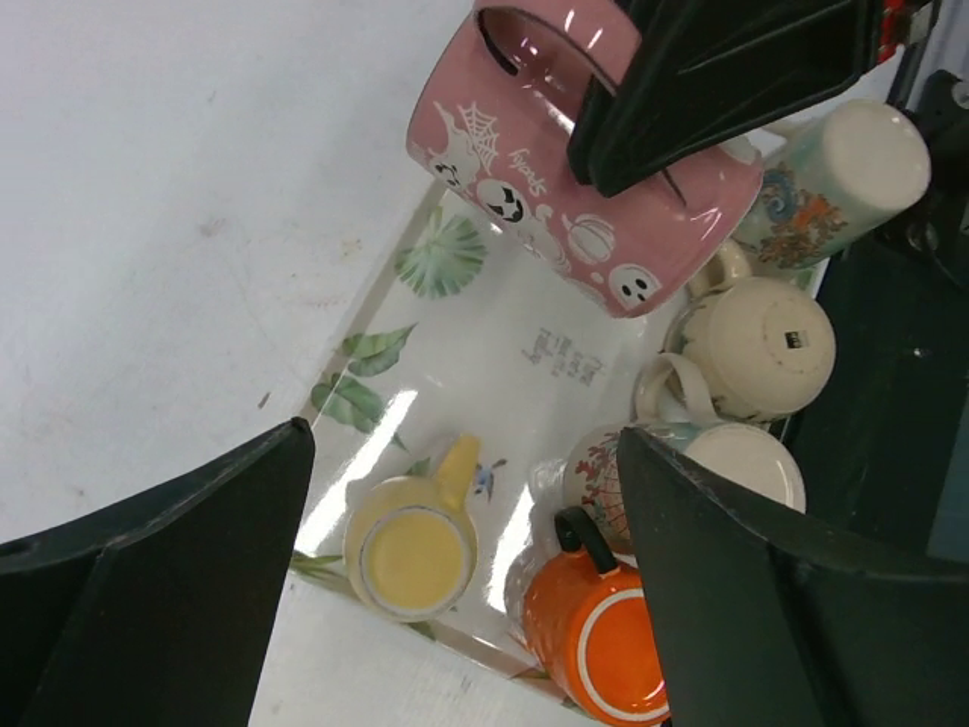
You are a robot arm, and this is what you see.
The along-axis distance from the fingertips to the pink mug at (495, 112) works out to 10.7 cm.
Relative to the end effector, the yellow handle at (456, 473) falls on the left.
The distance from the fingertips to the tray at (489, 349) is 28.1 cm.
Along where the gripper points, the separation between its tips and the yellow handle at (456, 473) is 8.7 cm.
